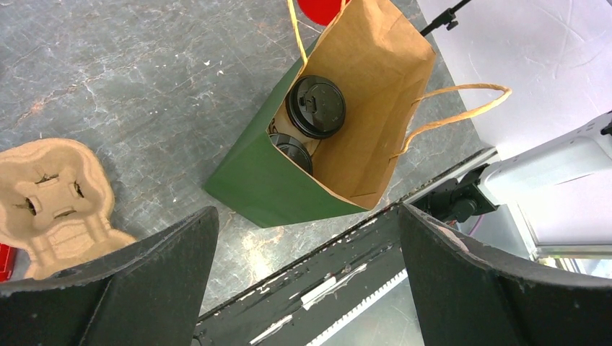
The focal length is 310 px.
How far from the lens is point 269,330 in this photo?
457mm

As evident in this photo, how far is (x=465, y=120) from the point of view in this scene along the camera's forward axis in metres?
0.793

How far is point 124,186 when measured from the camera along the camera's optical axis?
0.414 metres

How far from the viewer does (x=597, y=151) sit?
38.7 centimetres

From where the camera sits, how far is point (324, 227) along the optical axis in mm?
539

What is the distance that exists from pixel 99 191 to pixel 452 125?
73.3 centimetres

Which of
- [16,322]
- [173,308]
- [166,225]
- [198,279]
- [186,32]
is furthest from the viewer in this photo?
[186,32]

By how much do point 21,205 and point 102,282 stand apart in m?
0.369

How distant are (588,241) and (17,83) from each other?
1104 mm

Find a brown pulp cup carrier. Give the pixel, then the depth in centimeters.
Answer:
[54,205], 34.9 centimeters

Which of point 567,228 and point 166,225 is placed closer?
point 166,225

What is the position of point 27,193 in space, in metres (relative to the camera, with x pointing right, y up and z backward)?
(-0.313, -0.022, -0.340)

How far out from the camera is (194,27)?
50.7 cm

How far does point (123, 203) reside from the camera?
40.9cm

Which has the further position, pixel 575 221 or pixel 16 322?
pixel 575 221

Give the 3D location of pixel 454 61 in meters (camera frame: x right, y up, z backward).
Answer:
(0.380, 0.298, -0.820)

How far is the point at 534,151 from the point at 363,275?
0.336m

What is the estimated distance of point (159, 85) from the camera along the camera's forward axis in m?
0.462
